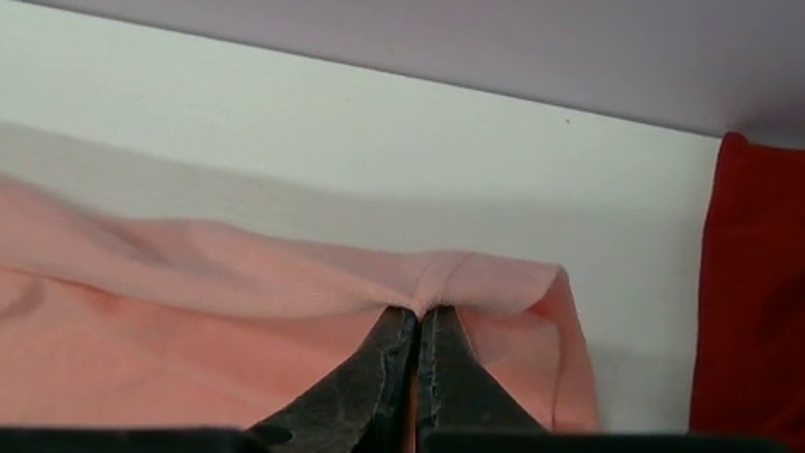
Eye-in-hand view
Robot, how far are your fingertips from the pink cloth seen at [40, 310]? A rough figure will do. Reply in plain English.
The pink cloth seen at [40, 310] is located 22 centimeters from the end effector's fingertips.
